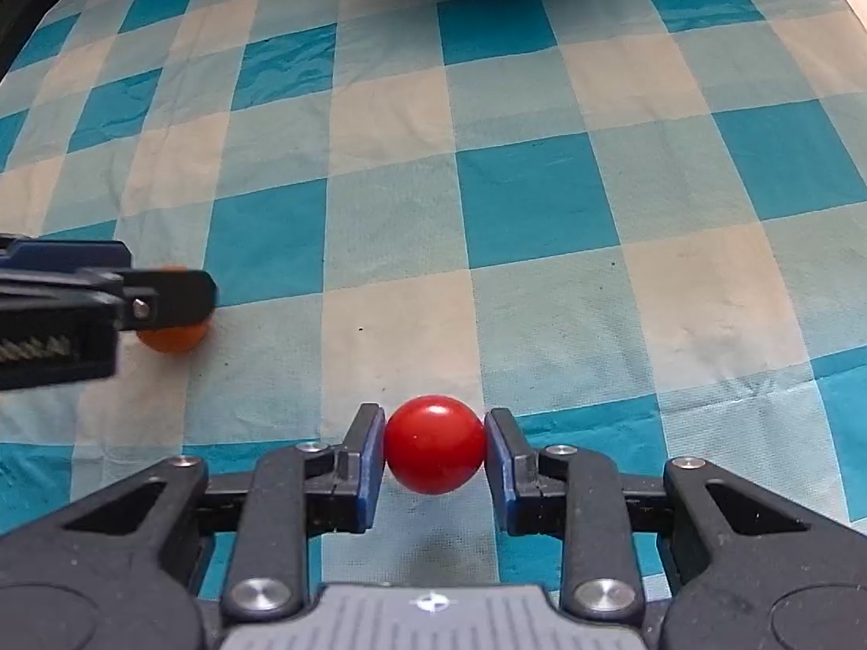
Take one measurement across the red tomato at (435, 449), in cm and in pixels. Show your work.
Actual span ≈ 2.4 cm
Edges: (435, 395), (435, 495)
Span in pixels = 495 - 395 = 100 px
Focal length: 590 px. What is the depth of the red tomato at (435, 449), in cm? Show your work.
Distance from the camera = focal length · actual span / span in pixels = 590 · 2.4 / 100 = 14.2 cm
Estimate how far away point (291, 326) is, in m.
0.216
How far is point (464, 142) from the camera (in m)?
0.243
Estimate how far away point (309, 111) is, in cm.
27.0
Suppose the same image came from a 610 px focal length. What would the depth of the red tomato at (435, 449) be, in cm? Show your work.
Distance from the camera = focal length · actual span / span in pixels = 610 · 2.4 / 100 = 14.6 cm
